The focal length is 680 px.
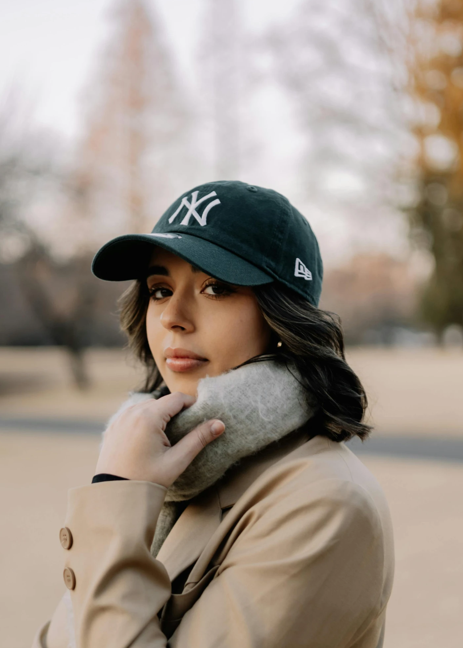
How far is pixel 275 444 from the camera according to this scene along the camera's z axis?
1.26m

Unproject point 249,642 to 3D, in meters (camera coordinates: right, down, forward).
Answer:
(0.03, 0.45, 0.94)

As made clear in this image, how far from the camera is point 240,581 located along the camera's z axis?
100 centimetres

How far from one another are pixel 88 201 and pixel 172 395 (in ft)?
52.3

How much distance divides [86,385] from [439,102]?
10.5 metres

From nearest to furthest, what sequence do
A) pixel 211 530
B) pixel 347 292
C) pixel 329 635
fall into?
pixel 329 635
pixel 211 530
pixel 347 292

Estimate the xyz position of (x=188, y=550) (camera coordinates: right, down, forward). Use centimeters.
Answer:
(-8, 41, 122)

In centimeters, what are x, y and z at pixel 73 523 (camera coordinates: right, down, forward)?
(-26, 32, 109)

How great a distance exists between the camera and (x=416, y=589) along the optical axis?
4174mm

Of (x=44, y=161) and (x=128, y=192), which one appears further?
(x=128, y=192)

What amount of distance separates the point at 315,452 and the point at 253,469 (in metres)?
0.13

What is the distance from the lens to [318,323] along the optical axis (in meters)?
1.27

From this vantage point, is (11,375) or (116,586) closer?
(116,586)

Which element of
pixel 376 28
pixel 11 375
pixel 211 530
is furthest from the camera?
pixel 11 375

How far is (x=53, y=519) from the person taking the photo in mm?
5894

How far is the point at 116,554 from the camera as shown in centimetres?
101

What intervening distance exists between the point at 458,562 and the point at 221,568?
4106mm

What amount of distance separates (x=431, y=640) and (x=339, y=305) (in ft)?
71.3

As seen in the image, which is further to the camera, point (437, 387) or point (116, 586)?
point (437, 387)

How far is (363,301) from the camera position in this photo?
2805cm

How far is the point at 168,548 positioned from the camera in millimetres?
1278

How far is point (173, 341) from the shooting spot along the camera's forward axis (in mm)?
1279

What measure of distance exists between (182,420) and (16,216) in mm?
14173
